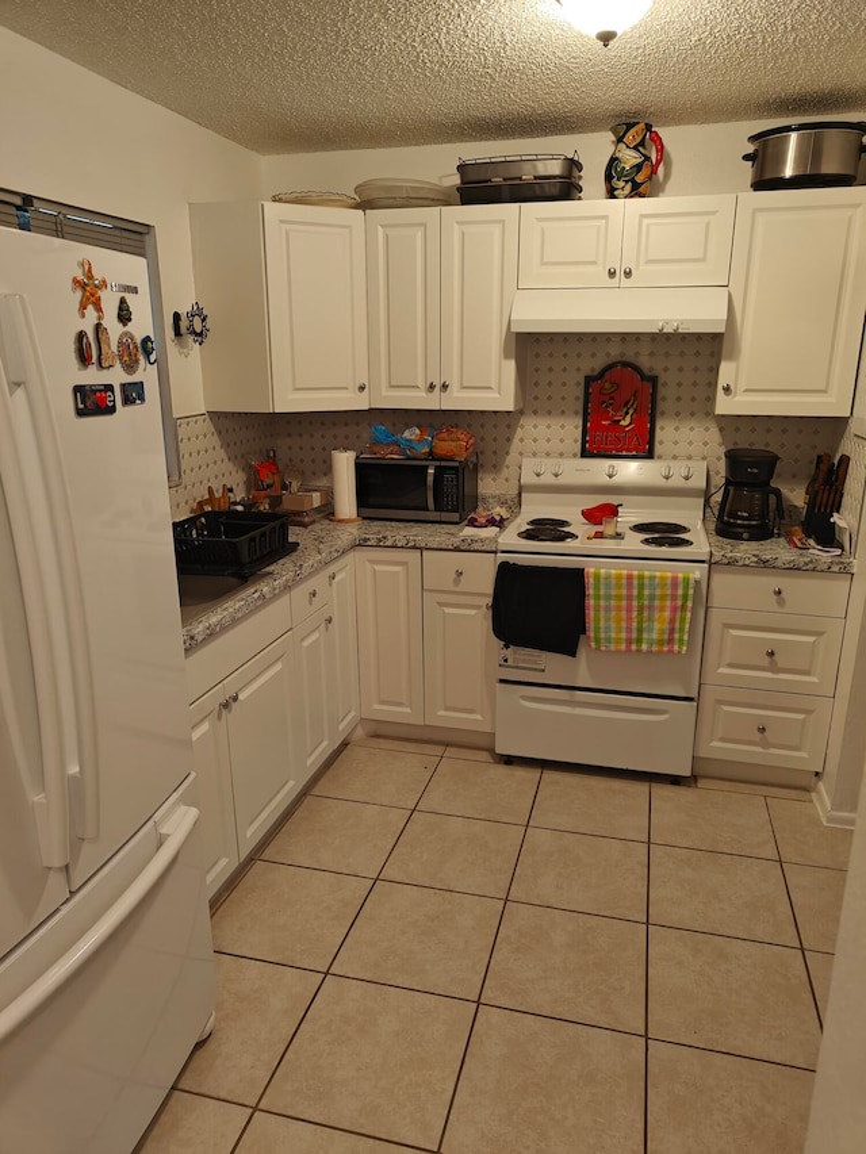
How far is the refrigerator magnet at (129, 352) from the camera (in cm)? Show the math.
Endpoints: (123, 330), (134, 375)
Real size: about 8.6 cm
Apparent size = sqrt((134 - 123)^2 + (375 - 330)^2) = 46 px
Focal length: about 800 px
Depth = focal length * real size / apparent size = 800 * 8.6 / 46 = 149.6 cm
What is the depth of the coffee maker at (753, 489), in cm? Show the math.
Endpoints: (749, 447), (749, 542)
Real size: about 36.3 cm
Apparent size = 542 - 447 = 95 px
Depth = focal length * real size / apparent size = 800 * 36.3 / 95 = 305.7 cm
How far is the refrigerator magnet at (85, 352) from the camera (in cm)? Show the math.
Endpoints: (80, 329), (86, 369)
Real size: about 6.8 cm
Apparent size = sqrt((86 - 80)^2 + (369 - 329)^2) = 40 px
Depth = focal length * real size / apparent size = 800 * 6.8 / 40 = 136.0 cm
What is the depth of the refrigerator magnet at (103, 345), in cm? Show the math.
Endpoints: (102, 322), (107, 370)
Real size: about 8.5 cm
Apparent size = sqrt((107 - 102)^2 + (370 - 322)^2) = 48 px
Depth = focal length * real size / apparent size = 800 * 8.5 / 48 = 141.7 cm
